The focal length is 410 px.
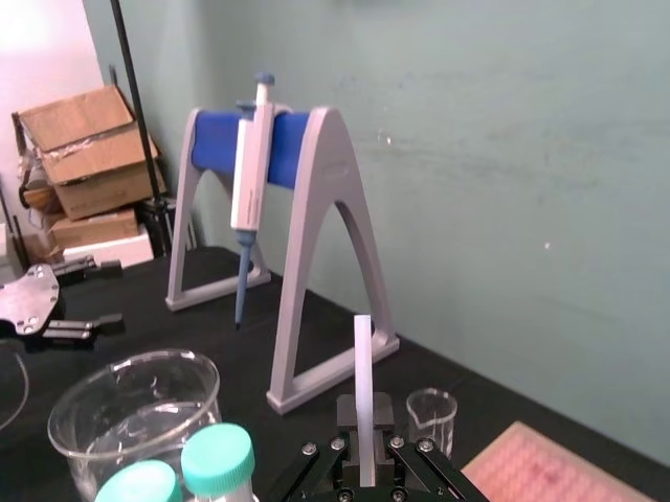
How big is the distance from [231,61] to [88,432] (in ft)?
3.607

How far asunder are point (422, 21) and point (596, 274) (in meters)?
0.466

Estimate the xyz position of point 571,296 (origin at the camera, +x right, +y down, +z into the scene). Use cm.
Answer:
(33.6, 5.6, 59.4)

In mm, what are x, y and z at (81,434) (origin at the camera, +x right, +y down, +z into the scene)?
(-154, 106, 244)

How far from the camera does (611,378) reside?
0.582 metres

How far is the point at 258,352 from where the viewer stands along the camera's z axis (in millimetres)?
485

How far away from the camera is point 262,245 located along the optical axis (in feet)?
4.260

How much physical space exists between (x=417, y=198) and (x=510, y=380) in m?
0.364

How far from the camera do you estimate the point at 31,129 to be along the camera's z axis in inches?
57.99

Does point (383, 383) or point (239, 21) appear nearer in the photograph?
point (383, 383)

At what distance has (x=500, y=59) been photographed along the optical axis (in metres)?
0.576

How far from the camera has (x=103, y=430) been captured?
0.865 feet

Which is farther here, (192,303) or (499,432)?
(192,303)

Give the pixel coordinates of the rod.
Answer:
[361, 377]

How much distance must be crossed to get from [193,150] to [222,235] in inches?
40.97

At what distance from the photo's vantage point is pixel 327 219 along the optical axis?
0.997 meters

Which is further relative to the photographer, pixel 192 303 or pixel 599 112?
pixel 192 303

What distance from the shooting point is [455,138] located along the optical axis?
0.667 m
